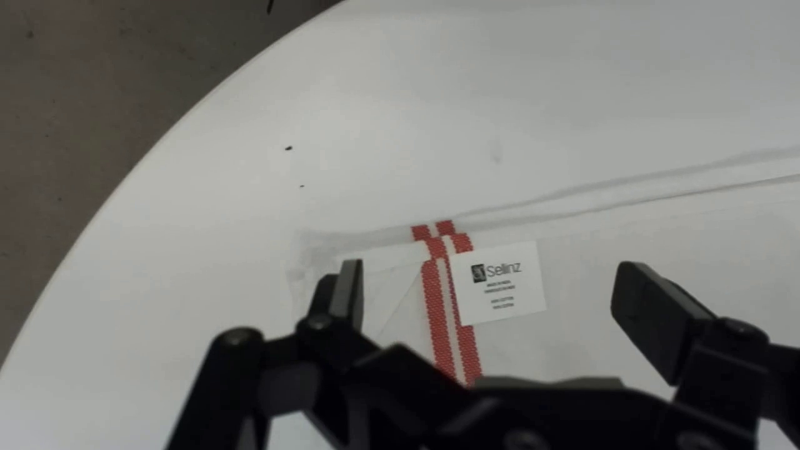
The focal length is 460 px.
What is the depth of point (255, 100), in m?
0.264
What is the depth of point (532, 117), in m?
0.272
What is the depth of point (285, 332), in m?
0.259
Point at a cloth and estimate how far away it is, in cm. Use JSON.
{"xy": [575, 337], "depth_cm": 26.6}
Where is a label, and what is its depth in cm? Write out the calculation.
Location: (500, 284)
Edges: (455, 291), (541, 275)
Span in the image = sqrt((541 - 455)^2 + (291 - 275)^2) = 87 px
Physical span: about 5.1 cm
Depth = focal length * physical span / span in the image = 460 * 5.1 / 87 = 27.0 cm
